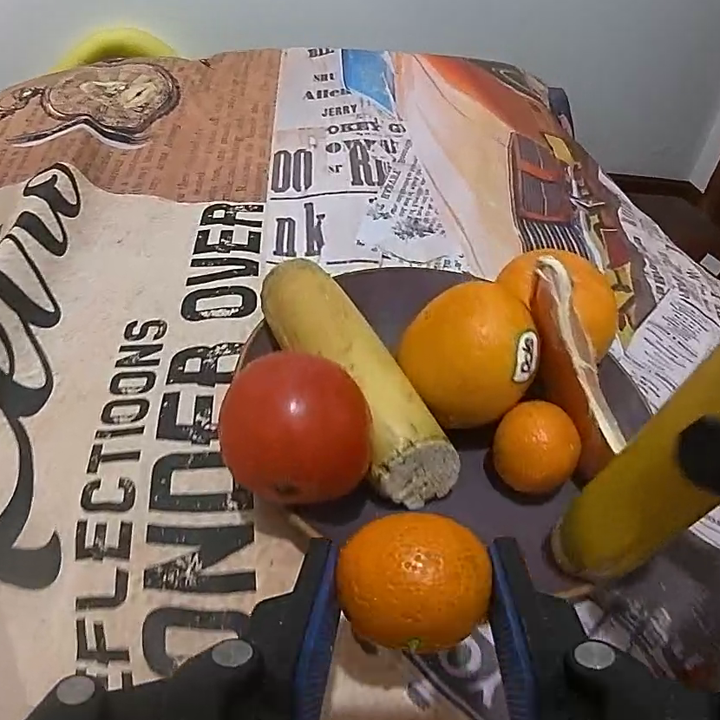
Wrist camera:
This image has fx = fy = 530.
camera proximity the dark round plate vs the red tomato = red tomato
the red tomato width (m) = 0.045
